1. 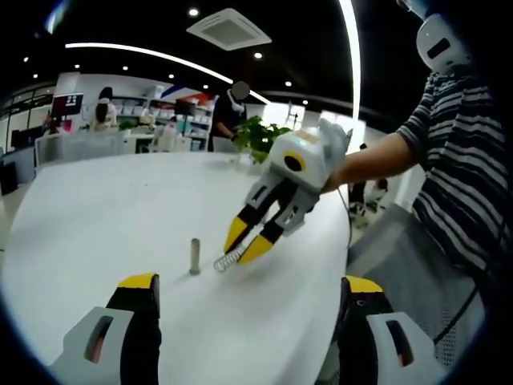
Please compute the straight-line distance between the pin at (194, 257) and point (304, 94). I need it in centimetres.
507.3 cm
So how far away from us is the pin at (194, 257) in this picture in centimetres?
20.6 cm
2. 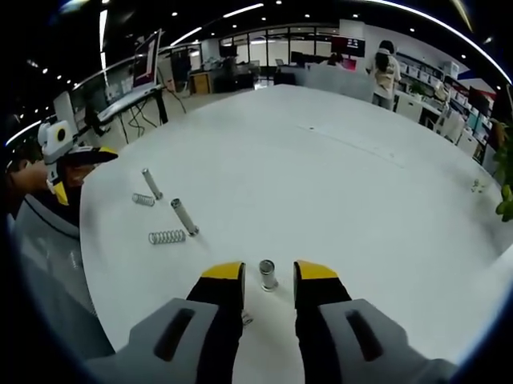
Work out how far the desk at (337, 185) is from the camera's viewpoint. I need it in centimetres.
25.4 cm
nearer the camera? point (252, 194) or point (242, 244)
point (242, 244)
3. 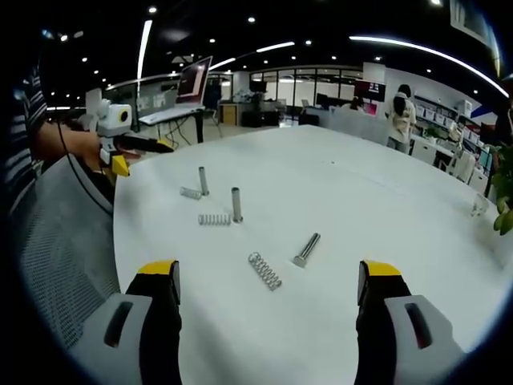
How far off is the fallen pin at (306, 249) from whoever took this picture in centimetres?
20.8 cm
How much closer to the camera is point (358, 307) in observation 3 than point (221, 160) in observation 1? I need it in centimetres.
103.1 cm
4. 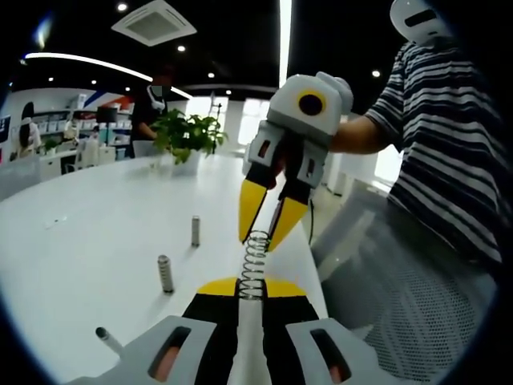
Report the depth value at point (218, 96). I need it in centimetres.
441.5 cm
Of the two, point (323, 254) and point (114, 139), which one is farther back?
point (114, 139)
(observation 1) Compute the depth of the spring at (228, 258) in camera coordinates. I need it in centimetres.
20.3 cm
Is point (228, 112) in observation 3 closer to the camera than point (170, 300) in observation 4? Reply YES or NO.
NO
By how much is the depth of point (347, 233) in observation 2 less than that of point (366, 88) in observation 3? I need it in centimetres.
233.7 cm
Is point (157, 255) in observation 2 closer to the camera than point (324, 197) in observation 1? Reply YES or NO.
YES
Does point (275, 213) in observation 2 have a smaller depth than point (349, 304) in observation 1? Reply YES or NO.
NO
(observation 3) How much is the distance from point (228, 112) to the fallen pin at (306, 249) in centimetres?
545.4 cm
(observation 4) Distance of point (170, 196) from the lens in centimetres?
49.1 cm
